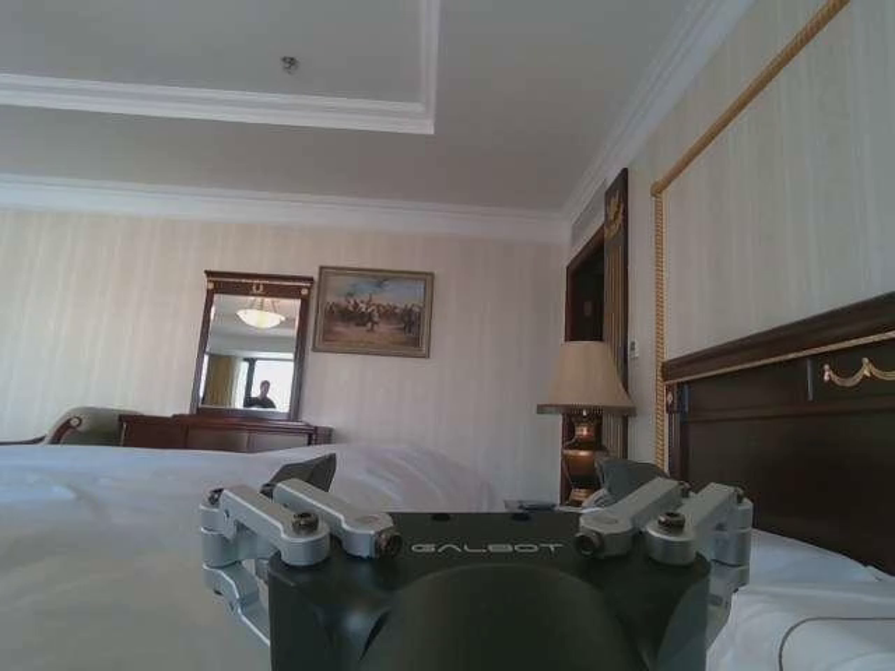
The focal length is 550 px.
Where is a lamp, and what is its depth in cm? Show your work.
Pixel: (262, 315)
Edge pixels: (247, 325), (275, 305)
Span in the image = √((275 − 247)² + (325 − 305)²) = 34 px
Actual span ≈ 22.4 cm
Depth = focal length × actual span ÷ span in the image = 550 × 22.4 ÷ 34 = 362.4 cm
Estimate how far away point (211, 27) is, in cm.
241.1
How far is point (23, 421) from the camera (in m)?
3.57
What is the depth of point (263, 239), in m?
3.84
